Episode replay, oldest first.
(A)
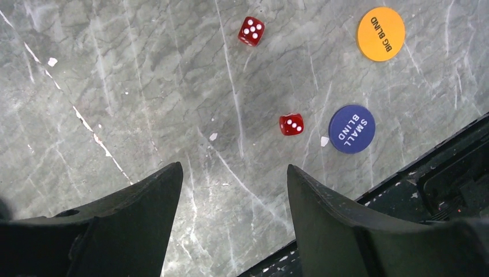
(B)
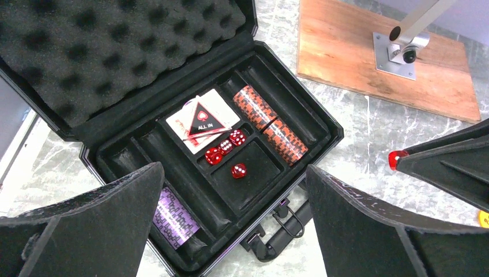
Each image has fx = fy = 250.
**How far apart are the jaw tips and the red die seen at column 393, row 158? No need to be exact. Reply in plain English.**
Looks like 19 cm.

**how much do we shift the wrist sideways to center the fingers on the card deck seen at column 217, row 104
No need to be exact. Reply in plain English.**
Probably 4 cm to the left.

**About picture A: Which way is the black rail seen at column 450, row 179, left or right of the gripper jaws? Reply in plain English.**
Confirmed: right.

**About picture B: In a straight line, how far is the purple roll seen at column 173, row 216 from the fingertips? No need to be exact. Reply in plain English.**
Something like 19 cm.

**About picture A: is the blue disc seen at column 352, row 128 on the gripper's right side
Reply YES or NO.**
YES

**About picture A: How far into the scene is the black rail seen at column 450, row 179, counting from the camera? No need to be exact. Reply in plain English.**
26 cm.

